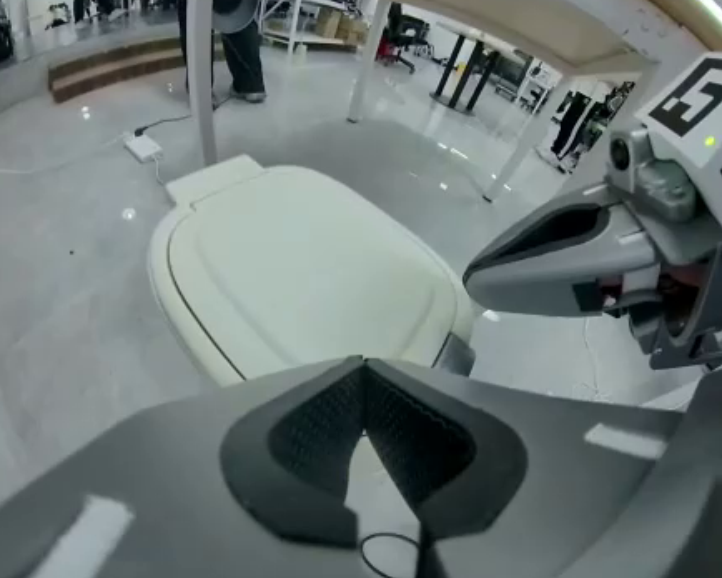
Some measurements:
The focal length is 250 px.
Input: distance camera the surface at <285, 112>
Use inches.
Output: roughly 44.0in
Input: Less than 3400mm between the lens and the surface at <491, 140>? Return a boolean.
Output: true
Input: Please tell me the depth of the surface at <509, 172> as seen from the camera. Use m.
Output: roughly 0.991m
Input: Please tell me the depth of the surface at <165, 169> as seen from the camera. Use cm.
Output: roughly 70.7cm
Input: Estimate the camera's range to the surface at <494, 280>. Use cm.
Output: roughly 13.4cm
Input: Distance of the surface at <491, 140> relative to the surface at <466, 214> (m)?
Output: roughly 1.374m
